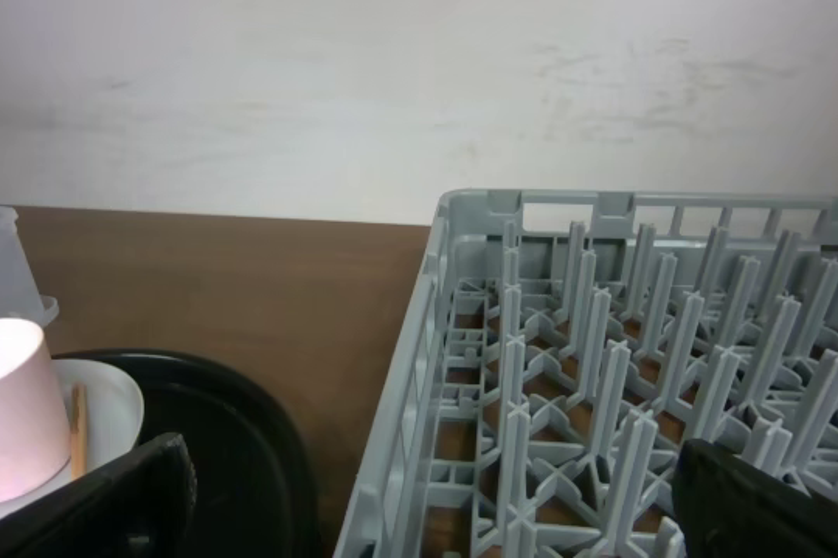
**Along the approach direction, how far is the pink cup at 2,408 past the fingertips? (in centimetres) Round it.**
13

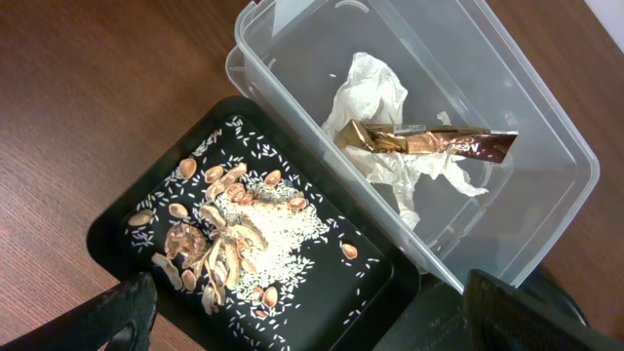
**Along the approach direction, how far is the white napkin at 371,96 past the fingertips? (in centimetres) Round it.**
26

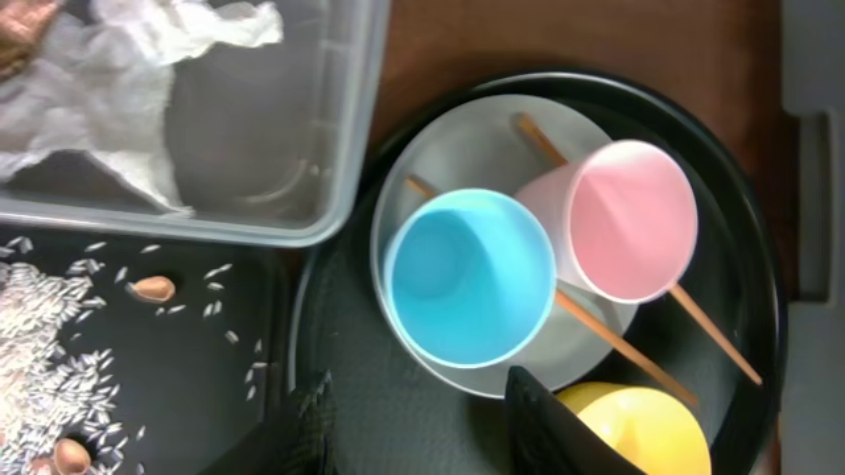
**Along the approach direction, how far is the chopstick at 526,124 past the fingertips? (in centimetres) Round it.**
21

